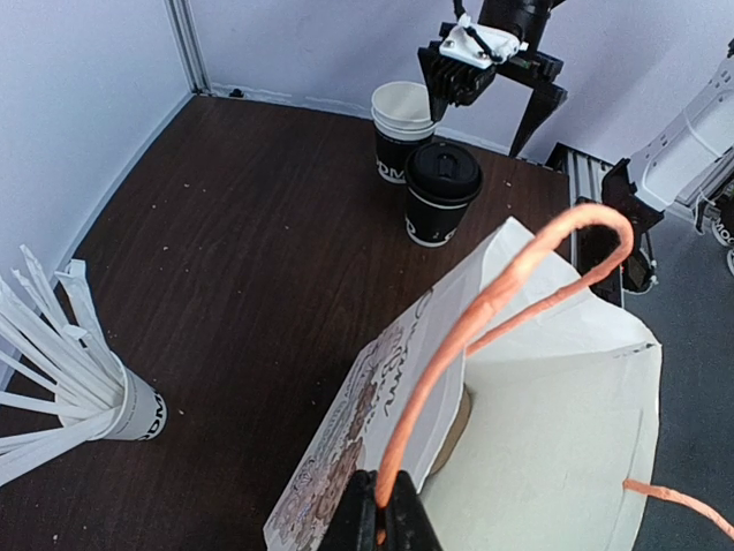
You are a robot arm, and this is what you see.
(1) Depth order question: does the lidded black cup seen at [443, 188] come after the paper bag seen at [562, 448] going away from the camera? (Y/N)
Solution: Y.
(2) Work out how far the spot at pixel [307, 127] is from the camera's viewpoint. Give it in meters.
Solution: 0.60 meters.
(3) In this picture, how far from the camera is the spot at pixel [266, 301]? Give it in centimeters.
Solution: 45 centimeters.
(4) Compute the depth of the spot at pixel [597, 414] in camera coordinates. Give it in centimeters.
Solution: 20 centimeters.
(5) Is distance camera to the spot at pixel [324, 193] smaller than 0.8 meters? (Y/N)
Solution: Y.
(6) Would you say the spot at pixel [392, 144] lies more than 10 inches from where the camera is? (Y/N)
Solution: Y.
